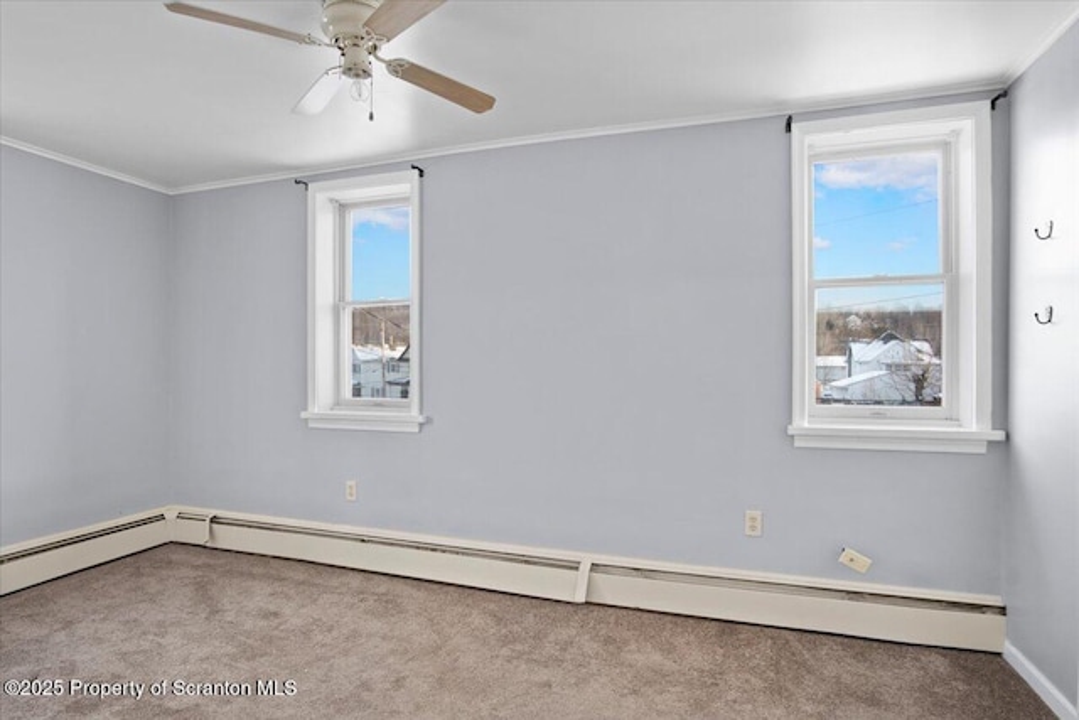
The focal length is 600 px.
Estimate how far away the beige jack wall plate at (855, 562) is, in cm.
274.8
